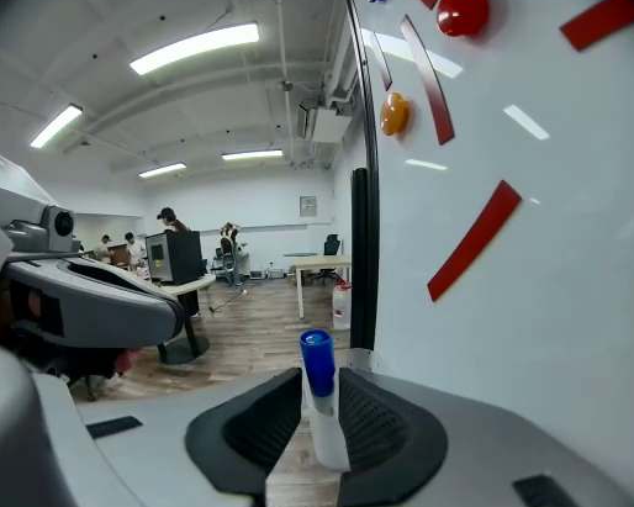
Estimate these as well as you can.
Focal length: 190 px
### How far is the marker at (321, 401) from me, looking through this camera in m? Roughly is fine.
The marker at (321, 401) sits about 0.09 m away.

### please estimate depth for the surface at (181, 273)
Give it in m. Roughly is fine.
Estimated at 1.50 m.

### From the camera, how far is the surface at (301, 186) in m? Roughly is fine.
About 4.58 m from the camera.

### Guess how far the surface at (389, 151) is from the lens. Give it in m. Roughly is fine.
It's roughly 0.13 m from the lens.

